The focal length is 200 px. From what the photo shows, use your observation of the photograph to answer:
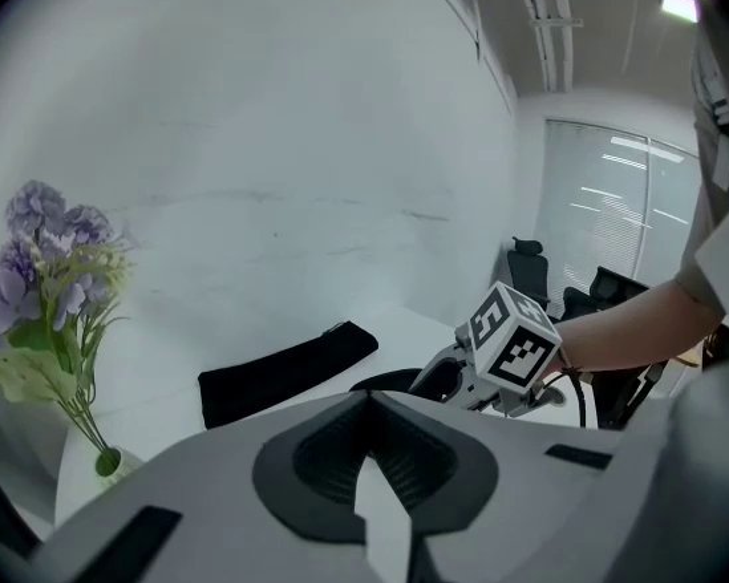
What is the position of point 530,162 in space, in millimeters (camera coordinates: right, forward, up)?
(1515, 1323, 1193)

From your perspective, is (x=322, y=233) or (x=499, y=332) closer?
(x=499, y=332)

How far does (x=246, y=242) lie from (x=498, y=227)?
169.8 centimetres

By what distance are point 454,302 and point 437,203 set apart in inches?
24.40

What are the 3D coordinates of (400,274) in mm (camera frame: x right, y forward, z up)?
(112, 618, 54)

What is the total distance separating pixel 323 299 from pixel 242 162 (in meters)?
0.30

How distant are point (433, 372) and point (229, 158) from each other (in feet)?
1.43

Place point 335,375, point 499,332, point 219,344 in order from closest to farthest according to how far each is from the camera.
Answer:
point 499,332 < point 219,344 < point 335,375

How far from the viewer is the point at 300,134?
0.29 metres

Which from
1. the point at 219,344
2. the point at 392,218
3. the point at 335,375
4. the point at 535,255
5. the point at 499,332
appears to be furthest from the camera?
the point at 535,255

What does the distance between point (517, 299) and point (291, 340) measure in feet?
1.33

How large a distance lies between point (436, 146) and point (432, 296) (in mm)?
578

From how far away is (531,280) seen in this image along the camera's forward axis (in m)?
1.37

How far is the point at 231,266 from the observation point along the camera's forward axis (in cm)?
28.9

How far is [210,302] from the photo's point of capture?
10.93 inches

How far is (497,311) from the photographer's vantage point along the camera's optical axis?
0.17 metres

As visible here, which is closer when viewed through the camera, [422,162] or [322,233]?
[322,233]

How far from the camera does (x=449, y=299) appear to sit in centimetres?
99.7

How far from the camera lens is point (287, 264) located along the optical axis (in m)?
0.36

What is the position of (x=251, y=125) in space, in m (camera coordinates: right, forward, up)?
(-0.174, 0.232, 0.254)

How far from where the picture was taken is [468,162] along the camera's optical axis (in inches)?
28.54

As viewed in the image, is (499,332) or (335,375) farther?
(335,375)

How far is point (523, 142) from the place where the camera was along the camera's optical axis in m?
1.31
